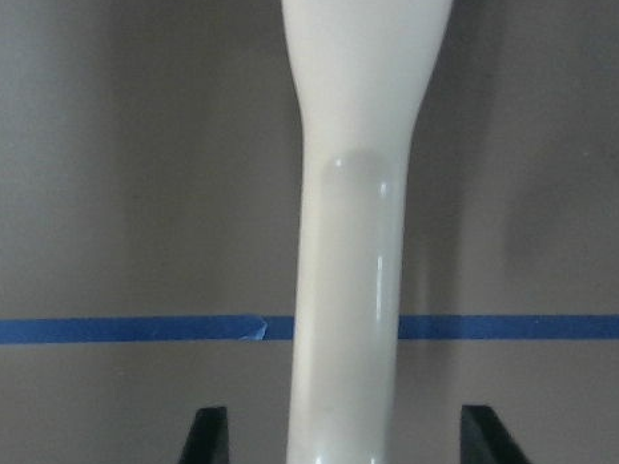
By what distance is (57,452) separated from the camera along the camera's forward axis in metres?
0.248

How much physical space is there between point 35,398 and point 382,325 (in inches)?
5.95

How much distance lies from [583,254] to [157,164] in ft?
0.483

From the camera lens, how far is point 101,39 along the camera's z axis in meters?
0.185

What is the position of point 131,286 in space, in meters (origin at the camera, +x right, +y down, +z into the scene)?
(-0.063, 0.019, 0.219)

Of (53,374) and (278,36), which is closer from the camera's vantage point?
(278,36)

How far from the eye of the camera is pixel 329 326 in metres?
0.158

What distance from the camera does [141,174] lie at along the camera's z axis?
0.666ft

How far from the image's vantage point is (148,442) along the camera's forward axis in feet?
0.808

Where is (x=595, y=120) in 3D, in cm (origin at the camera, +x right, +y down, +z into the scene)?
(9.0, -3.5, 19.6)

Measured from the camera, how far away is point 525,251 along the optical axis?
0.215m

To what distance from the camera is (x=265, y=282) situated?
0.219 m

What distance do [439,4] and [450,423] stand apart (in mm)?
160

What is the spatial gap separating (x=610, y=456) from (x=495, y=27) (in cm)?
17.7

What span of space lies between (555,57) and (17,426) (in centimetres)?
23.5

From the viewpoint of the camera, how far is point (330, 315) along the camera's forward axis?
0.520 ft

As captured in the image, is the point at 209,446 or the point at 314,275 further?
the point at 314,275

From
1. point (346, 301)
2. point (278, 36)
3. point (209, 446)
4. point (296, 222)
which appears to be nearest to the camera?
point (209, 446)

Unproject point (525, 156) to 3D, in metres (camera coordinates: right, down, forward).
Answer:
(0.069, -0.024, 0.201)

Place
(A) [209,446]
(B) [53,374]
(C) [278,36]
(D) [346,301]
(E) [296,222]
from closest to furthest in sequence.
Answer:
(A) [209,446], (D) [346,301], (C) [278,36], (E) [296,222], (B) [53,374]

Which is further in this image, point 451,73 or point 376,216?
point 451,73

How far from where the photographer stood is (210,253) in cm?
21.4

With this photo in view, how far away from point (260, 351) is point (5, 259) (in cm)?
9.5
